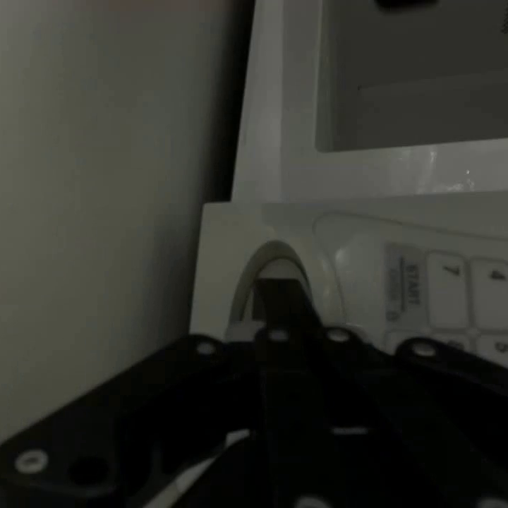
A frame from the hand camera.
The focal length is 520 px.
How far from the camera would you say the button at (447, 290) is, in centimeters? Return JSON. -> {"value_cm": 16.0}
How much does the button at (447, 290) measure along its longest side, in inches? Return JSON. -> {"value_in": 0.9}
